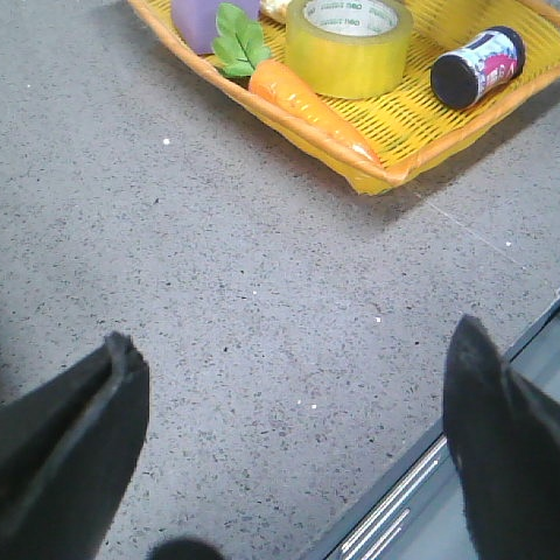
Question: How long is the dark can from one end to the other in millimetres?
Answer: 86mm

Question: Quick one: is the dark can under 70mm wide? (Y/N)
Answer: Y

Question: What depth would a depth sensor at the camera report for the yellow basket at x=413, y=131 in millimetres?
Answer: 475mm

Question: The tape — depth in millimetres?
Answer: 462mm

